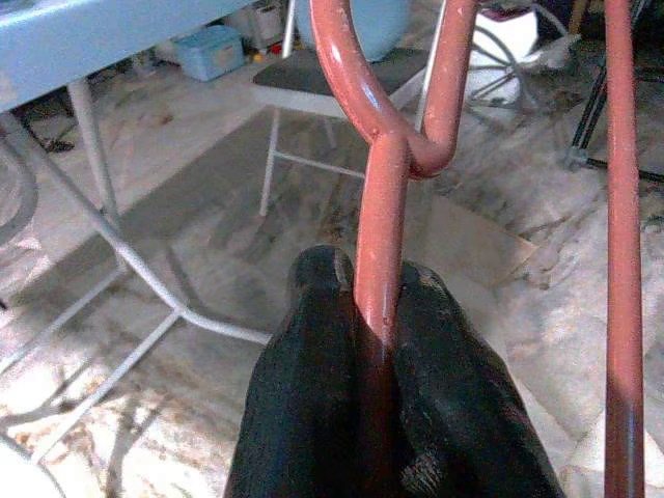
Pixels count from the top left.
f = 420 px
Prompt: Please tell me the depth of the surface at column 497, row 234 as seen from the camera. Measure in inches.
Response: Approximately 44.3 inches.

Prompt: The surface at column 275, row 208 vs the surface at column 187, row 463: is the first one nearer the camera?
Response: no

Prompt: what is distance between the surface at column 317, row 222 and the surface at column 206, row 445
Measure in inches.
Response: That's roughly 24.9 inches.

